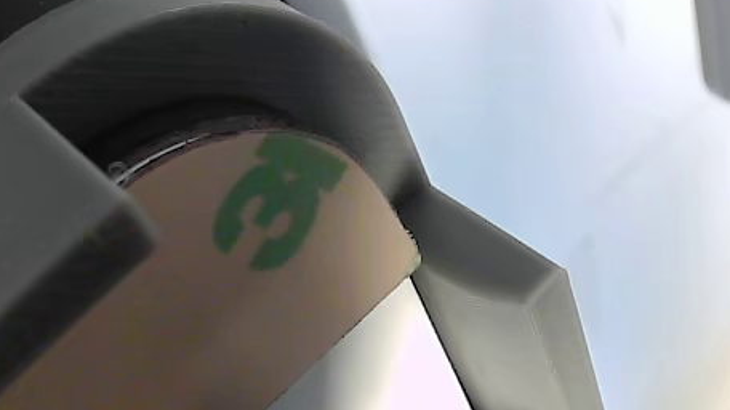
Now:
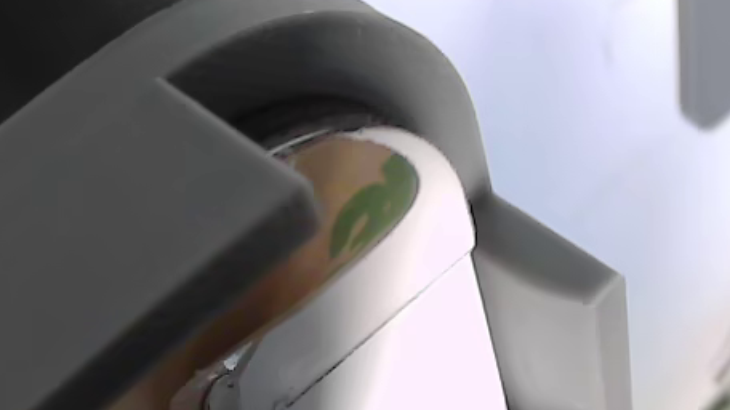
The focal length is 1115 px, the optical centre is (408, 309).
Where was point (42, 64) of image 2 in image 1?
out of view
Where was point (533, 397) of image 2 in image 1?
[495, 401]
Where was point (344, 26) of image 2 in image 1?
[222, 22]
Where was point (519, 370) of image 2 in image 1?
[475, 373]
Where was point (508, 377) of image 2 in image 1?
[466, 380]
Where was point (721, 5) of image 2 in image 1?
out of view
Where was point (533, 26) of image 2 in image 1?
[532, 4]
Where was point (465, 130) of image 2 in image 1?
[385, 121]
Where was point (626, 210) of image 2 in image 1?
[652, 189]
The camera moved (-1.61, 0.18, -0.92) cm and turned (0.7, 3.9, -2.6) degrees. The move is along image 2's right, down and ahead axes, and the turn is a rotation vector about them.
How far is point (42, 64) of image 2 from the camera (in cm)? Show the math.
Same point in image 1: out of view, so can't triangulate
Depth by eye ≈ 10.5 cm
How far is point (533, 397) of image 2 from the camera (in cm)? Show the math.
Same point in image 1: (495, 401)
Lens distortion: small
Without the rotation = (495, 401) rotated by (-0.7, -3.9, 2.6) degrees = (414, 417)
Shift in x = 414 - 533 = -119 px
Pixels from centre = 414 - 408 = 6 px
Depth = (focal length × move right - pixels from centre × move ahead) / shift = (1115 × (-1.61) - 6 × (-0.92)) / (-119) = (-1795.15 - (-5.52)) / (-119) = -1789.63 / (-119) = 15.0 cm
